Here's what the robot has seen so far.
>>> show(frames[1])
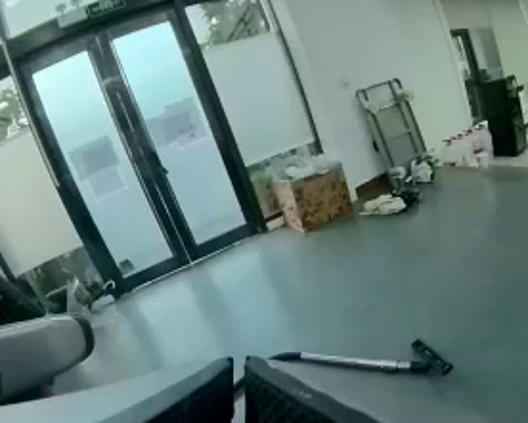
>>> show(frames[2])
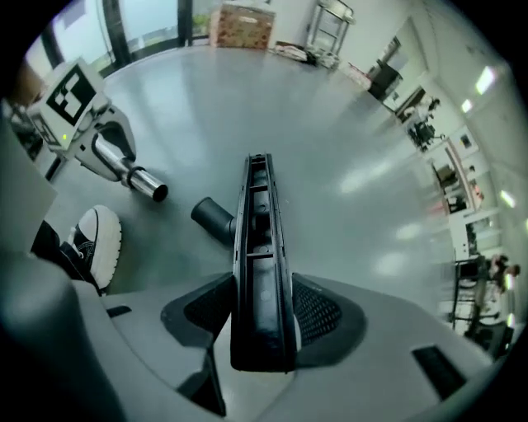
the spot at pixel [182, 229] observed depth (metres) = 0.2
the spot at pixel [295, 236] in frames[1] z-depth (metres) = 2.6
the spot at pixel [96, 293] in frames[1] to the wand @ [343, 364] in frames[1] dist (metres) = 2.3
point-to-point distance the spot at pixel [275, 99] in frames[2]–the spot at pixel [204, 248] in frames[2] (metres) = 0.5
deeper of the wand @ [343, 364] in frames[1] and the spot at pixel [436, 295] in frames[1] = spot at pixel [436, 295] in frames[1]
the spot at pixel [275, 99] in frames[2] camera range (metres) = 0.3
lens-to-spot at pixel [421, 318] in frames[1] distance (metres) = 1.2
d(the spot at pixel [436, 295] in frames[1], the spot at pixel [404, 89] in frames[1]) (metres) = 2.6
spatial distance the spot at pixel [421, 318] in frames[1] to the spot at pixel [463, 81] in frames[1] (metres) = 3.8
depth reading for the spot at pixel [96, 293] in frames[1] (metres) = 2.4
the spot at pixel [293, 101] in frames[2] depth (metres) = 0.3
